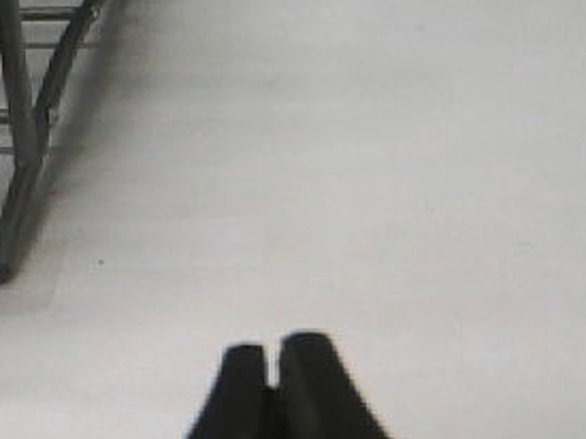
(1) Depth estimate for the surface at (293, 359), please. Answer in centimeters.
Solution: About 11.4 centimetres from the camera.
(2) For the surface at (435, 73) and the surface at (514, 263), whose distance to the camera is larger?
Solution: The more distant is the surface at (435, 73).
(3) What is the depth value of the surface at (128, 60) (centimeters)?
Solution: 52.2 centimetres, roughly.
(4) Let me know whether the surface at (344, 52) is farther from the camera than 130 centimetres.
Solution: No
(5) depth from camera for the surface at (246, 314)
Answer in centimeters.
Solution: I'd say 37.1 centimetres.
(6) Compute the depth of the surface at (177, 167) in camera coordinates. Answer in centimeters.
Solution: Estimated at 44.6 centimetres.
